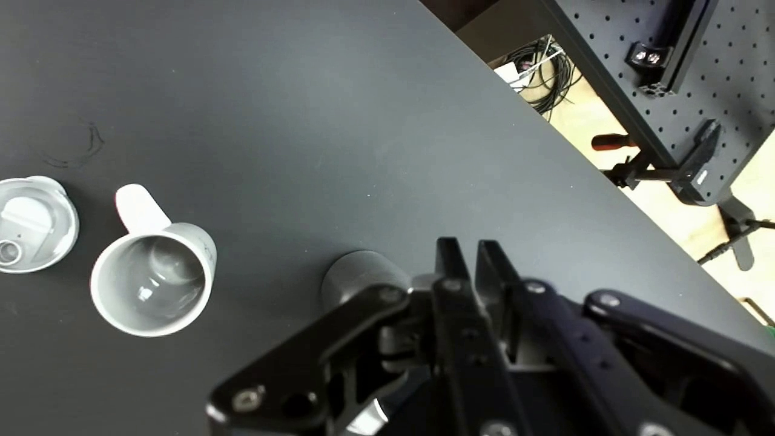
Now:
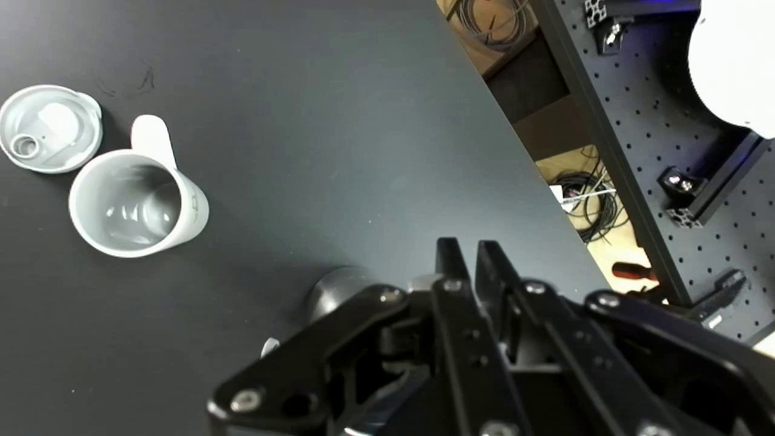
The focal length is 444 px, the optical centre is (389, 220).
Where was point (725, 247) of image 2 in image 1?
[697, 102]
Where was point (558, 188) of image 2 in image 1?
[511, 66]
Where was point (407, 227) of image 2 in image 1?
[405, 187]
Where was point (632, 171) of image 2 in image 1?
[599, 59]
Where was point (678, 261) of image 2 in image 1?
[658, 130]
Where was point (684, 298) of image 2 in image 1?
[669, 161]
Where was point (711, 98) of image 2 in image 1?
out of view
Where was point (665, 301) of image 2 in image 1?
[650, 167]
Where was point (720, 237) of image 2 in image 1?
[691, 95]
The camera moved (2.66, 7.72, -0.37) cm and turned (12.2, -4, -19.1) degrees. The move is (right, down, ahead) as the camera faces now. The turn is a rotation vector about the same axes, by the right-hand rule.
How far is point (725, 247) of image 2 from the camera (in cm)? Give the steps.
Match in image 1: (697, 102)
Lens distortion: small
With the camera's turn undone = (697, 102) rotated by (-12.2, 4, 19.1) degrees = (749, 310)
Parallax in y = 310 - 247 = 63 px
Pixels from centre = 310 - 220 = 90 px
Depth = (focal length · move down - pixels from centre · move ahead) / parallax = (444 · 7.72 - 90 · (-0.37)) / 63 = (3427.68 - (-33.3)) / 63 = 3460.98 / 63 = 54.9 cm
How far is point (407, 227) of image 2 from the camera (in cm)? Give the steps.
Match in image 1: (405, 187)
Lens distortion: small
With the camera's turn undone = (405, 187) rotated by (-12.2, 4, 19.1) degrees = (430, 293)
Parallax in y = 293 - 227 = 66 px
Pixels from centre = 293 - 220 = 73 px
Depth = (focal length · move down - pixels from centre · move ahead) / parallax = (444 · 7.72 - 73 · (-0.37)) / 66 = (3427.68 - (-27.01)) / 66 = 3454.69 / 66 = 52.3 cm
